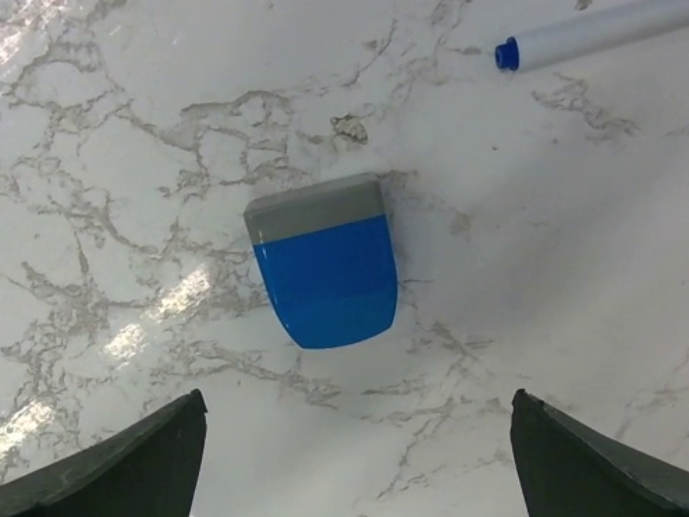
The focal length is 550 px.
> Forward distance along the approach axis, fingertips to the blue-capped white marker near column 606, row 28, in inches? Return JSON.
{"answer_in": 4.0}
> left or right to line up w/ the blue-capped white marker near column 606, row 28? Return JSON.
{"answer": "right"}
